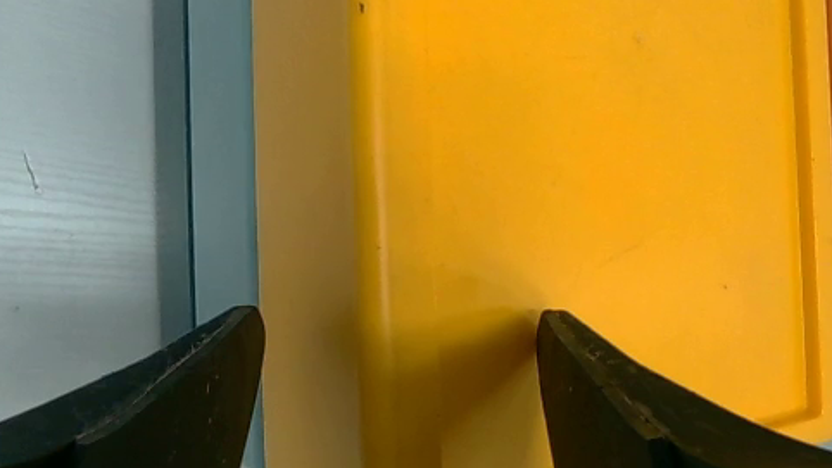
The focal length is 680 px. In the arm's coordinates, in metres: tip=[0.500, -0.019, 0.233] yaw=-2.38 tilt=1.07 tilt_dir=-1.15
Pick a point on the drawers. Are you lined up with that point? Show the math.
Drawers: at (568, 80)
Going straight down, the gripper lands at: (399, 323)
Error right in the image ≈ 0.033 m
Error up in the image ≈ 0.055 m
Image right, in the arm's axes = (cos(yaw), sin(yaw)) = (cos(-2.38), sin(-2.38)) = (-0.724, -0.690)
Image up, in the arm's axes = (-sin(yaw), cos(yaw)) = (0.690, -0.724)
Move = error right * image right + error up * image up = 0.033 * (-0.724, -0.690) + 0.055 * (0.690, -0.724) = (0.014, -0.063) m
New position = tip + move = (0.500, -0.019) + (0.014, -0.063) = (0.514, -0.082) m
Distance to move = sqrt(0.014^2 + (-0.063)^2) = 0.065 m
Lined up (within 0.02 m)? 0.065 >= 0.02, so no
